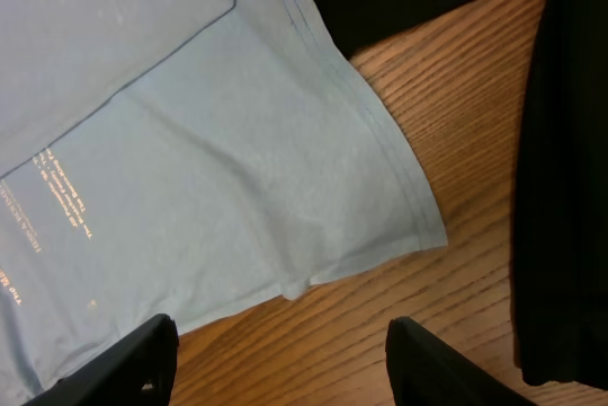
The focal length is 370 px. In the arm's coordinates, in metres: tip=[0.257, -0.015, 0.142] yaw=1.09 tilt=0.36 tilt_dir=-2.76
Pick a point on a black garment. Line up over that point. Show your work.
Black garment: at (578, 274)
Where the gripper would land: (345, 211)
Gap right in the image ≈ 0.127 m
Gap up in the image ≈ -0.022 m
Image right, in the arm's axes = (cos(yaw), sin(yaw)) = (cos(1.09), sin(1.09)) = (0.462, 0.887)
Image up, in the arm's axes = (-sin(yaw), cos(yaw)) = (-0.887, 0.462)
Move = gap right * image right + gap up * image up = 0.127 * (0.462, 0.887) + (-0.022) * (-0.887, 0.462) = (0.078, 0.102) m
Target = tip + move = (0.257, -0.015) + (0.078, 0.102) = (0.335, 0.087) m
Distance to move = sqrt(0.078^2 + 0.102^2) = 0.128 m
Lined up before the move (within 0.02 m)? 0.128 >= 0.02, so no
